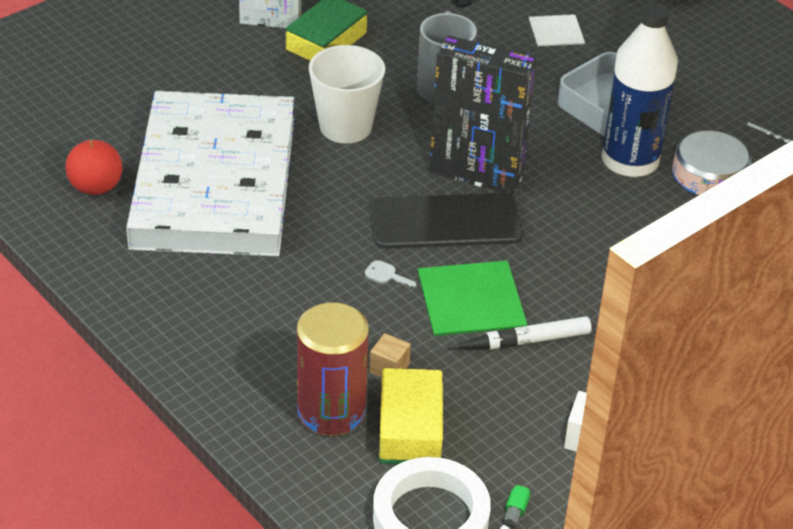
**Could you estimate how far the phone located at (445,221) is from the camera in metres?**
1.88 m

**Can you estimate how far the cube located at (389,355) is from the phone located at (445,221) in metres?**
0.23 m

**Distance of the point at (350,38) relative to the tile located at (556,30) in metres?**
0.26 m

**which of the point at (333,161) and the cube located at (389,355) does the camera see from farther away**
the point at (333,161)

